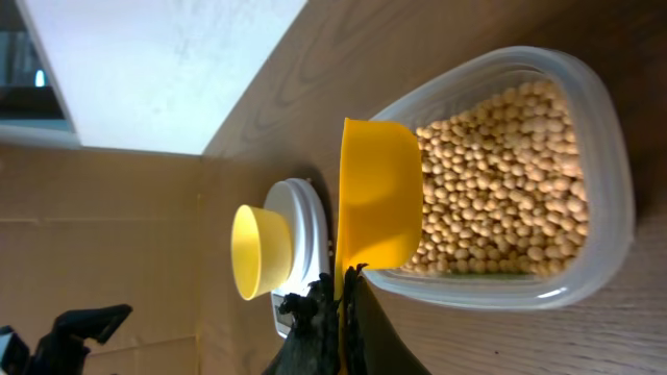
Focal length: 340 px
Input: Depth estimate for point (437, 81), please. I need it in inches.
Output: It's 7.2 in away.
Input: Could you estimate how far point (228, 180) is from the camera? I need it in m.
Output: The camera is 0.848 m from point (228, 180).
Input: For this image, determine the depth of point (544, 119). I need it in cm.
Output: That's 16.0 cm.
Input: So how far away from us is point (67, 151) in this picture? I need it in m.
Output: Maybe 1.004 m.
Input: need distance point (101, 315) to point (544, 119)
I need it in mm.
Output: Estimated: 529 mm.
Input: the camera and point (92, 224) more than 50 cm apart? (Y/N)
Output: Y
